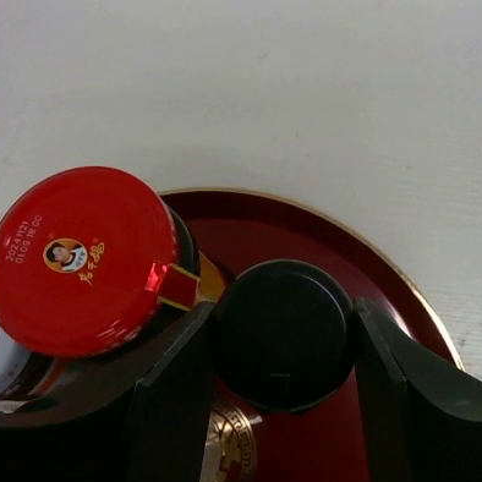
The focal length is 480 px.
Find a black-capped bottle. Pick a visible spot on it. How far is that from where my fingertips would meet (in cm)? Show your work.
Where the fingertips would meet: at (285, 311), depth ≈ 14.9 cm
Black-capped bottle: at (281, 334), depth ≈ 12.7 cm
Forward = object depth - fingertip depth = 12.7 - 14.9 = -2.2 cm
Right of the fingertips ≈ 0.0 cm
Down from the fingertips ≈ 0.3 cm
Total distance = √(forward² + right² + down²) = √((-2.2)² + 0.0² + 0.3²) = 2.2 cm
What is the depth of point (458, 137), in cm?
30.8
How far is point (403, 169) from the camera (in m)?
0.305
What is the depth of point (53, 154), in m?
0.335
